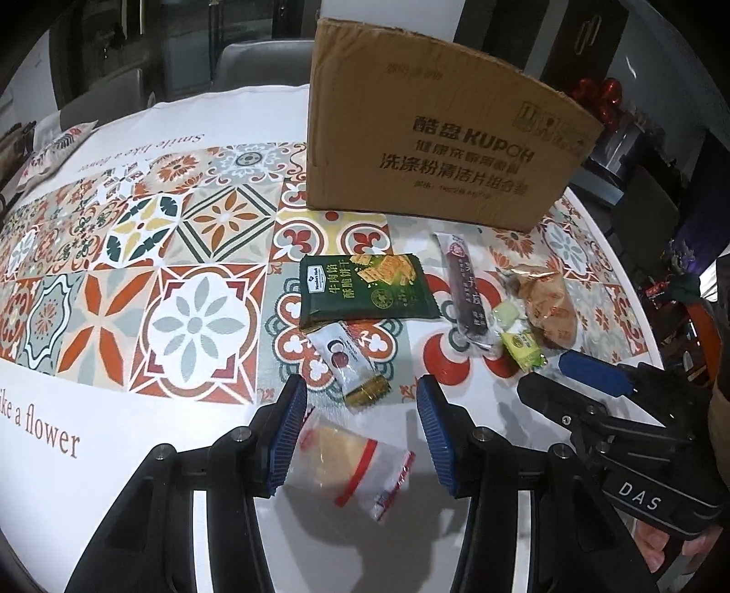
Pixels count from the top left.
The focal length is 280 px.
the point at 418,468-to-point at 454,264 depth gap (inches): 2
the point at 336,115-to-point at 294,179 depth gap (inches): 4
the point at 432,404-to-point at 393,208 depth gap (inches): 5
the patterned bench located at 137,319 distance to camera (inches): 6
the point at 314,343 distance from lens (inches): 6
